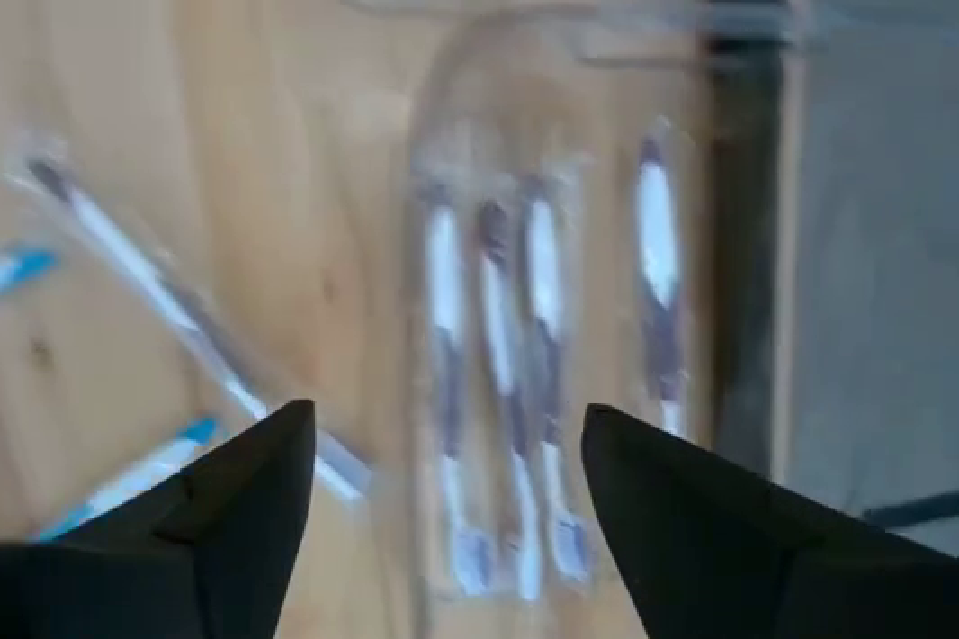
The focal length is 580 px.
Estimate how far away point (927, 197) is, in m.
0.288
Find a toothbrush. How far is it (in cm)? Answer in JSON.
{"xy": [493, 224], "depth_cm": 25.2}
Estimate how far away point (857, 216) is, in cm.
28.2
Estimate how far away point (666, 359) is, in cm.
27.3
